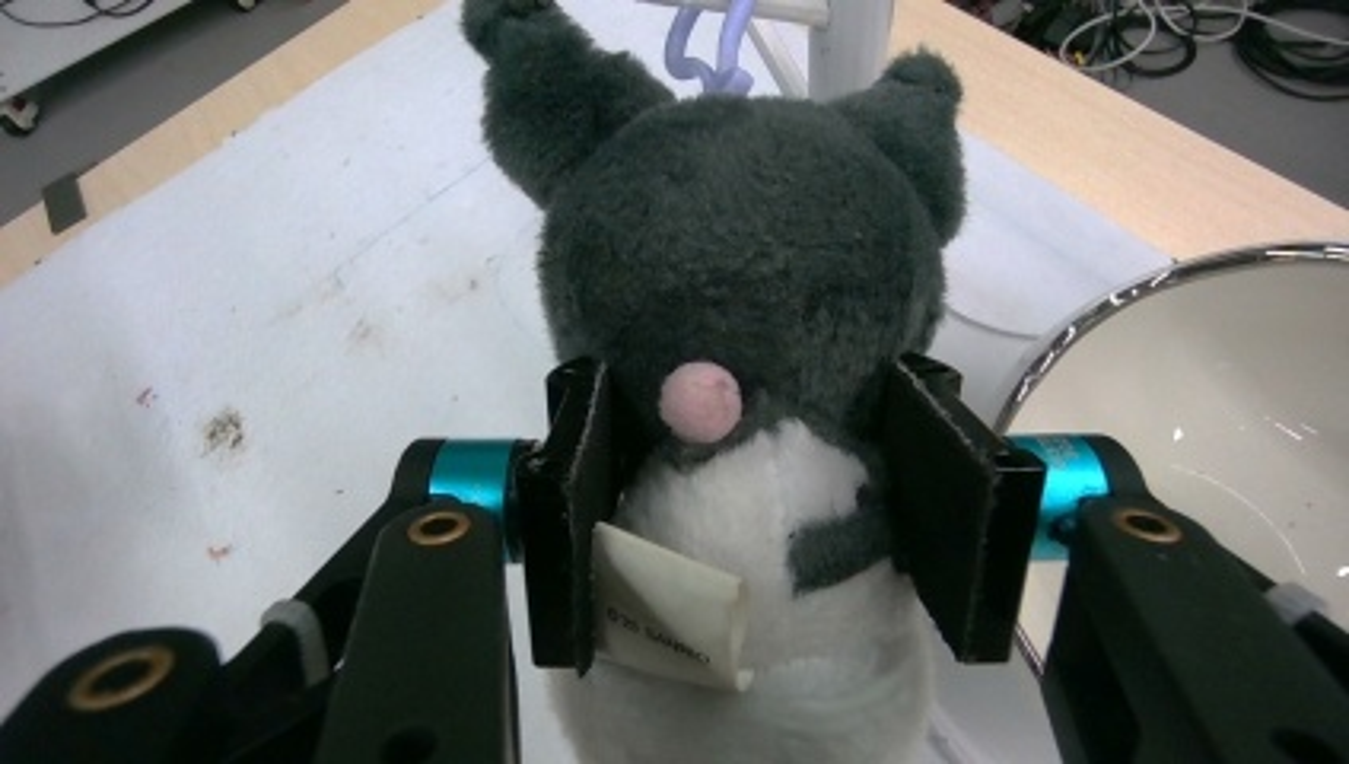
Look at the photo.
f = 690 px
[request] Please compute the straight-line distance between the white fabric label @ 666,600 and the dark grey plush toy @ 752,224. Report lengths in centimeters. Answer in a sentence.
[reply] The estimated distance from the dark grey plush toy @ 752,224 to the white fabric label @ 666,600 is 4.4 cm.
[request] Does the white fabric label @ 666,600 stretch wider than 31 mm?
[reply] No.
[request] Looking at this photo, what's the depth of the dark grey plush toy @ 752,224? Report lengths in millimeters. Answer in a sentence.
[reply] The camera is separated from the dark grey plush toy @ 752,224 by 82 mm.
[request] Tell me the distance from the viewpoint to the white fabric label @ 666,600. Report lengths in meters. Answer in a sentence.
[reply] The z-distance from the camera to the white fabric label @ 666,600 is 0.076 m.
